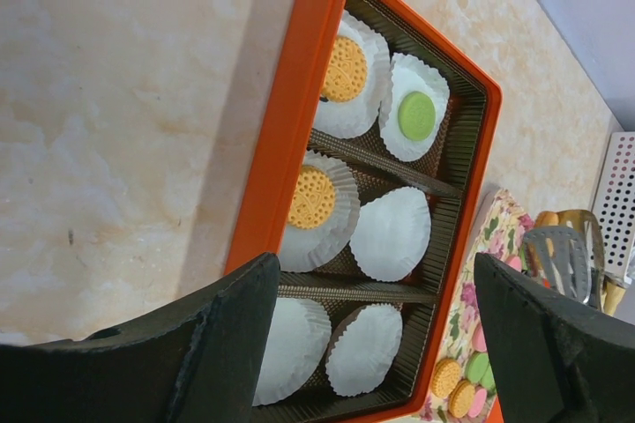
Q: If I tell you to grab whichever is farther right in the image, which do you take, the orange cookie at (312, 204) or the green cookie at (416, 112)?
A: the green cookie
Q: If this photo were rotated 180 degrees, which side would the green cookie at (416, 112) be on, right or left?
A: left
